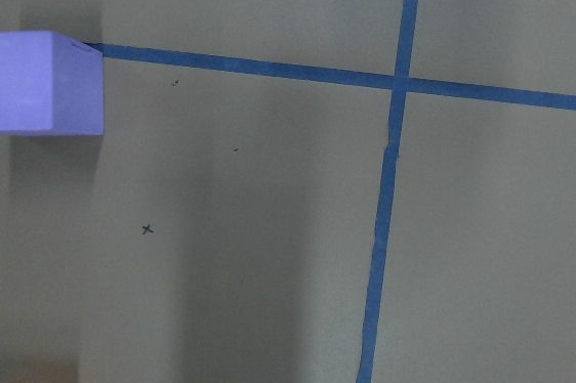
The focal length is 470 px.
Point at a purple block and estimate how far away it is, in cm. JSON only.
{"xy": [51, 73], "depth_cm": 28.1}
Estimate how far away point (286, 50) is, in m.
0.34
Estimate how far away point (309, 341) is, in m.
0.33
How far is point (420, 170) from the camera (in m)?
0.33
